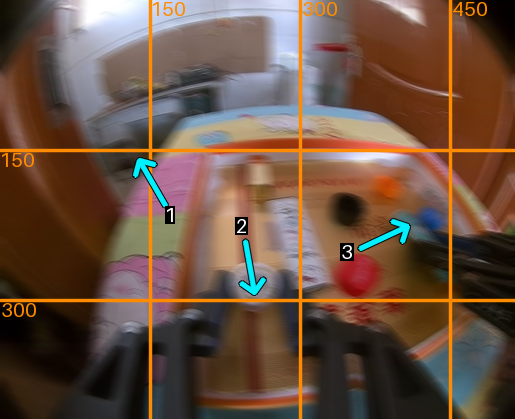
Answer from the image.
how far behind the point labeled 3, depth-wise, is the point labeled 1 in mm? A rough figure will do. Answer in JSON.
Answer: {"result_mm": 1405}
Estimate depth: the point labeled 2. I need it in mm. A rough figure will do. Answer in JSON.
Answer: {"result_mm": 109}
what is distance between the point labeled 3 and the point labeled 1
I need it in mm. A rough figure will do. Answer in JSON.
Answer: {"result_mm": 1954}
